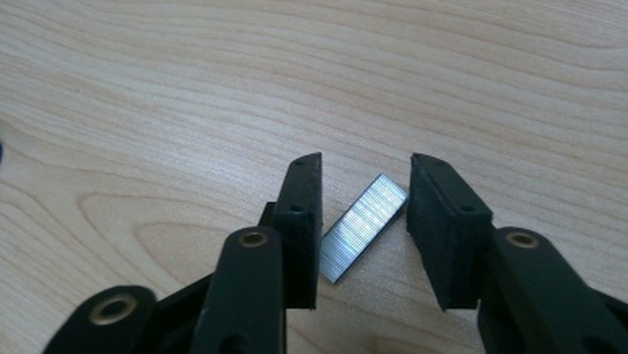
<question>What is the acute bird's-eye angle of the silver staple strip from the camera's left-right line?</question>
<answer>~45°</answer>
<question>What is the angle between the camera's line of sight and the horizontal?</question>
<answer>~68°</answer>
